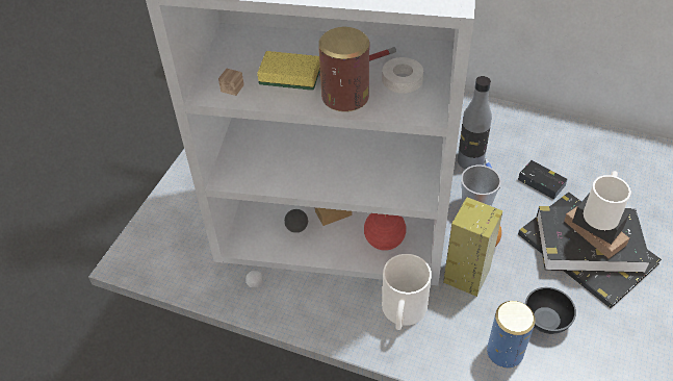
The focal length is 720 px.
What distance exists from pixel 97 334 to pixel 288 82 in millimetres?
1248

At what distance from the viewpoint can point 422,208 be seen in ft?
4.051

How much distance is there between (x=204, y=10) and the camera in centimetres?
117.6

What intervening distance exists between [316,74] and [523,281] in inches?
23.01

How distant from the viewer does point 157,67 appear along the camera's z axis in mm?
2847

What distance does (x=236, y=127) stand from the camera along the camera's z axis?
54.29 inches

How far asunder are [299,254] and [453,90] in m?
0.542

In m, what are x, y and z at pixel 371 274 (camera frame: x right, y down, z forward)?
(0.068, 0.161, 1.394)

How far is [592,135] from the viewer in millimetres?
1643

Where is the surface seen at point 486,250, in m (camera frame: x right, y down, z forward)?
(0.262, 0.105, 1.258)

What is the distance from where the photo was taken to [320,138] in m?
1.353

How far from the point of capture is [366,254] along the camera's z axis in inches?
55.93

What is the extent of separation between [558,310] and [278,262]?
537 millimetres

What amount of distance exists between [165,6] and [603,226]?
0.844m

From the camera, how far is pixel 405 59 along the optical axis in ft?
3.796

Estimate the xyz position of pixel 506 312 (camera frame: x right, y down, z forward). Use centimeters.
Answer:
(28.4, 20.5, 120.4)

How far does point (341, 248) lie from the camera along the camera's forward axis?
1.432 meters
